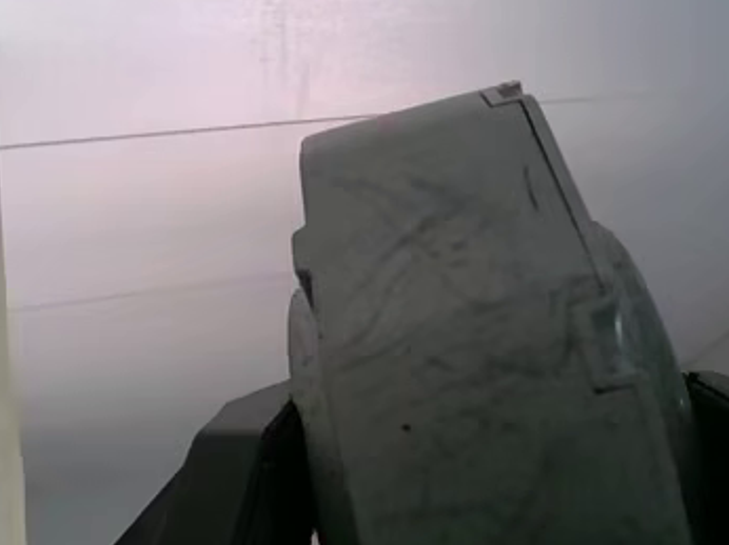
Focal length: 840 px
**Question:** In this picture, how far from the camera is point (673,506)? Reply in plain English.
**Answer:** 7.4 centimeters or so.

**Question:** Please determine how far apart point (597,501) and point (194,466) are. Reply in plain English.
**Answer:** approx 3.9 centimeters

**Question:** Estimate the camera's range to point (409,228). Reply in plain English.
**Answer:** Looks like 9.3 centimeters.

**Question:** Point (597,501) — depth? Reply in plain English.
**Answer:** It's 7.5 centimeters away.

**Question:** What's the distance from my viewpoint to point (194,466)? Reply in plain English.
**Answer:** 8.1 centimeters from the camera.

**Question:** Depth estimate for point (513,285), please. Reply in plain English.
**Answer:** Somewhere near 8.5 centimeters.

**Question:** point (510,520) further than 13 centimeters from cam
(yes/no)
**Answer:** no

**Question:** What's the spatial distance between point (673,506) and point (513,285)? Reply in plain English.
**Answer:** Around 2.7 centimeters.

